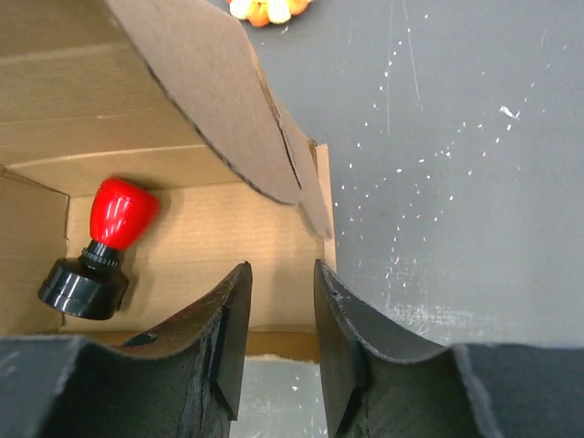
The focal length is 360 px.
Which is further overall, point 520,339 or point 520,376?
point 520,339

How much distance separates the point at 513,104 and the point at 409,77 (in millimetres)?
69

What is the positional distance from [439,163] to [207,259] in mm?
158

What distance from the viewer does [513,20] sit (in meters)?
0.241

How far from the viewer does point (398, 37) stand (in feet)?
0.805

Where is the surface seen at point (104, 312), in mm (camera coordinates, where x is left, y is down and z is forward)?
(103, 50, 195)

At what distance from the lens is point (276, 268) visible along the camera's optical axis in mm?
214

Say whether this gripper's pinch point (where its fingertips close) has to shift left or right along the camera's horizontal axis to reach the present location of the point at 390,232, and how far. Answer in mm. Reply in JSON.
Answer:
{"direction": "right", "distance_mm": 65}

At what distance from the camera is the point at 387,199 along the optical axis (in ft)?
0.742

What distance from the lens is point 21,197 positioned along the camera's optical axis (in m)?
0.196

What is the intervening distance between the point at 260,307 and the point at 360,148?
0.119 m

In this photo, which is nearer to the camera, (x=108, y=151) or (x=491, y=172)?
(x=108, y=151)

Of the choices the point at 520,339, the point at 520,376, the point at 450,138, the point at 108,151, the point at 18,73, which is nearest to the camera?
the point at 520,376

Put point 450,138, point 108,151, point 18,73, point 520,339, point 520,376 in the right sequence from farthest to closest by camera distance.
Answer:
1. point 450,138
2. point 520,339
3. point 108,151
4. point 18,73
5. point 520,376

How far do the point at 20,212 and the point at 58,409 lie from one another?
0.694ft

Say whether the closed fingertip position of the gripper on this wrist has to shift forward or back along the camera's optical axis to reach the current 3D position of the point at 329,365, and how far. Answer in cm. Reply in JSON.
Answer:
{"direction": "back", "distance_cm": 4.8}

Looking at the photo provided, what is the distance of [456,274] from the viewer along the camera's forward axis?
8.46 inches

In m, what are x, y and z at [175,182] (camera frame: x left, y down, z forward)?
(0.071, -0.024, 0.218)

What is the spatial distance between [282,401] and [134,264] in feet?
0.404

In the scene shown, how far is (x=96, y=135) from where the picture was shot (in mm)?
155

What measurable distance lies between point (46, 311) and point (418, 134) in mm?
254

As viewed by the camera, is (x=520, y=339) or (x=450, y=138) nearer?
(x=520, y=339)

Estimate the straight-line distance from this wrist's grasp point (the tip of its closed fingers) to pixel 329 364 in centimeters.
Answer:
5.4

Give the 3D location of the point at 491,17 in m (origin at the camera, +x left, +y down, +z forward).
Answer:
(-0.137, -0.140, 0.243)

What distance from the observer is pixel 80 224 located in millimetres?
226

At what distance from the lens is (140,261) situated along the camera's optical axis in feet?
0.735

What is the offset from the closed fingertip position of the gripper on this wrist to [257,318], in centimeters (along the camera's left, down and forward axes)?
(1.6, 3.7, 6.1)
